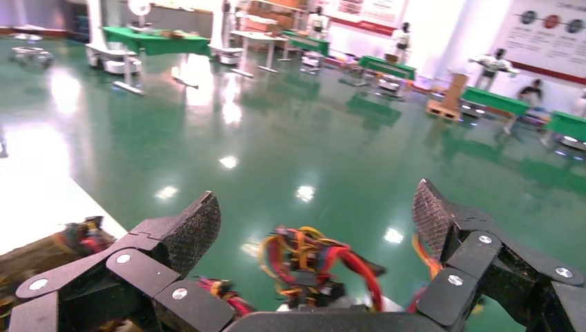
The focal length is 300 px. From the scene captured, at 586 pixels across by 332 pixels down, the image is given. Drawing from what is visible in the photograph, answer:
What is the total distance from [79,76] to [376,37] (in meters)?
5.175

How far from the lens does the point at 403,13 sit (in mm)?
5757

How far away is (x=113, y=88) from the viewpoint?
3.307m

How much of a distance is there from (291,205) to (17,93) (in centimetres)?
273.9

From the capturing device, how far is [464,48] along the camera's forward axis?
18.524ft

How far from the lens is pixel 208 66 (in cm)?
480.4

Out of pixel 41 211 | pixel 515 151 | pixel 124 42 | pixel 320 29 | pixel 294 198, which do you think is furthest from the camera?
pixel 320 29

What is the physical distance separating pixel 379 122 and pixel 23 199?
3825mm

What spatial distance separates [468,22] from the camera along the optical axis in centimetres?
545.5

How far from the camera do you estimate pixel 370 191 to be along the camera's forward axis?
2565 mm

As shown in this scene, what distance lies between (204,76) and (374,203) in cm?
314.0

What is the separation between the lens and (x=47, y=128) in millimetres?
2336

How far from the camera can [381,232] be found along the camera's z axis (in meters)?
2.144

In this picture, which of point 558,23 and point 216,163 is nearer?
point 216,163

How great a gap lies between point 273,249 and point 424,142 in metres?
3.819

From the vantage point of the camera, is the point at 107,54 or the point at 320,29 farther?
the point at 320,29

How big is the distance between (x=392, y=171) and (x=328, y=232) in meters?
1.237

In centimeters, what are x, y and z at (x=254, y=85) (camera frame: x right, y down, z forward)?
(-59.0, -122.7, 439.9)

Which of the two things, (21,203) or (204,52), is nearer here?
(21,203)

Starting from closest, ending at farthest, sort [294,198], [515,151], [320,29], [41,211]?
[41,211]
[294,198]
[515,151]
[320,29]

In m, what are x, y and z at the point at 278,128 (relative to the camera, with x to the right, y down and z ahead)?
(-0.182, -0.445, 3.262)

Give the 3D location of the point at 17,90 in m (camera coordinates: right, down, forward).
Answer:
(-2.579, -0.737, 2.778)

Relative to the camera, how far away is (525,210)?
2.867 metres
